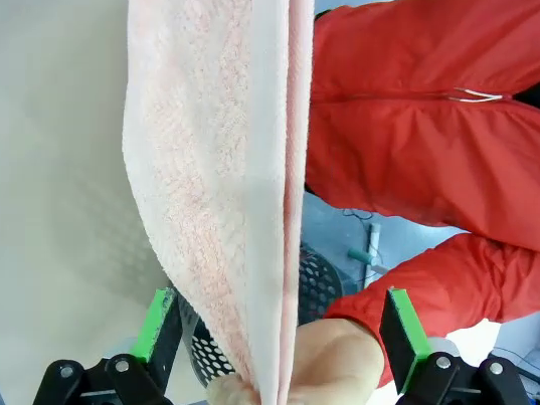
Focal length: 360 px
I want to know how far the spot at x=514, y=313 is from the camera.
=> 391 mm
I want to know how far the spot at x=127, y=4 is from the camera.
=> 466 mm
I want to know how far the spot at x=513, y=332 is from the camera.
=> 3628 mm
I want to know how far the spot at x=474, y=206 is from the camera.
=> 412 mm
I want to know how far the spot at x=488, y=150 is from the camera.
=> 380 mm
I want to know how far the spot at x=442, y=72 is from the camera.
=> 412 mm
